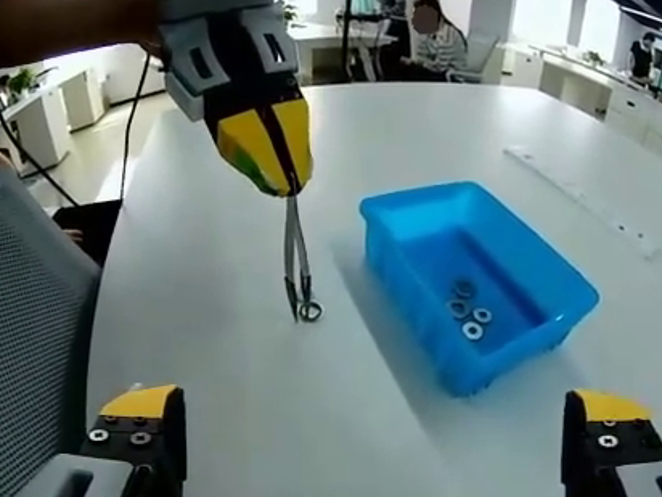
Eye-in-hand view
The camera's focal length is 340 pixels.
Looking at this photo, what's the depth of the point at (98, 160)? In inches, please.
~90.3 in.
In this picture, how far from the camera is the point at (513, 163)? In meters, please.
~0.453 m.
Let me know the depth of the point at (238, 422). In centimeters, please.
~18.5 cm.
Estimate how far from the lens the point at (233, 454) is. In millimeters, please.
~169 mm.
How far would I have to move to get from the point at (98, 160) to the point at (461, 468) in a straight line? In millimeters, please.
~3075 mm.
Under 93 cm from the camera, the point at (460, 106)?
Yep.
